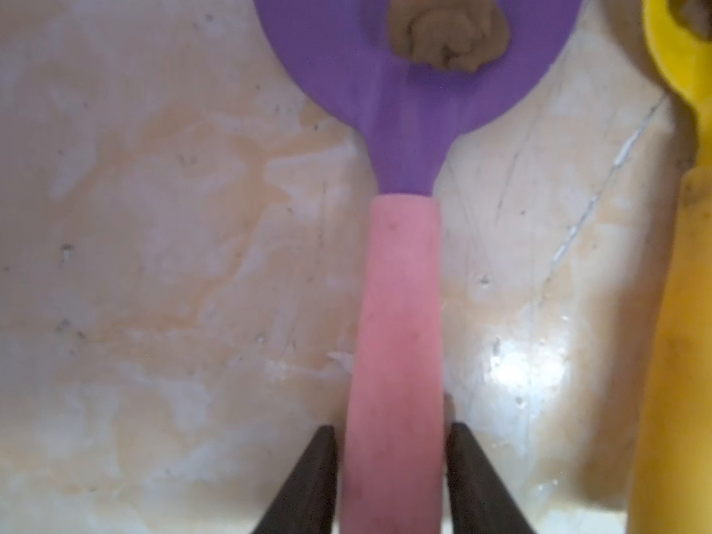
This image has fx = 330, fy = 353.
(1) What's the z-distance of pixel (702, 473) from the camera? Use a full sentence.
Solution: Measured from the camera, pixel (702, 473) is 7.2 cm away.
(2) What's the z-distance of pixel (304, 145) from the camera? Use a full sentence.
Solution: Measured from the camera, pixel (304, 145) is 8.9 cm away.
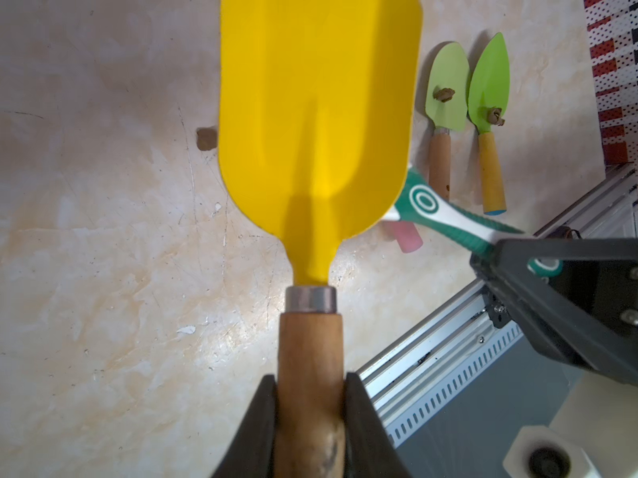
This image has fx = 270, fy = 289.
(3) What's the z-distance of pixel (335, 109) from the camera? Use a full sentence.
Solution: Measured from the camera, pixel (335, 109) is 10.0 cm away.
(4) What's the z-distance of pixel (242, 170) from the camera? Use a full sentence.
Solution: Measured from the camera, pixel (242, 170) is 9.2 cm away.
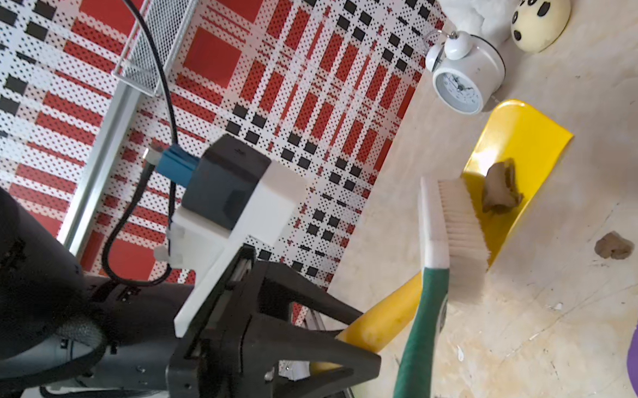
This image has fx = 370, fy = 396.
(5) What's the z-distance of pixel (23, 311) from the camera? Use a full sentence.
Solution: Measured from the camera, pixel (23, 311) is 19.2 cm away.
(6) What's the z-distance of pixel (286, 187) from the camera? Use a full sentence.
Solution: Measured from the camera, pixel (286, 187) is 18.1 cm away.
